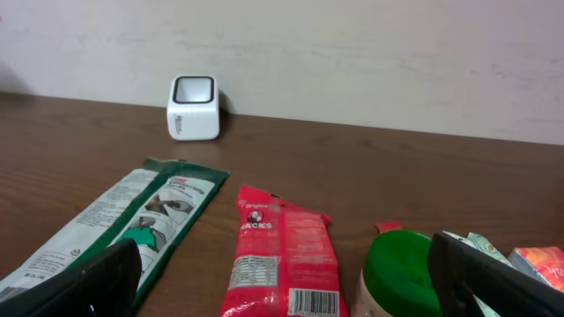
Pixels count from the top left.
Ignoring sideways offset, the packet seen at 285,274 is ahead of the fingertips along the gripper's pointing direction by 10.9 cm.
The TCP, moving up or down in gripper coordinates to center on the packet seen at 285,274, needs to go 12.1 cm down.
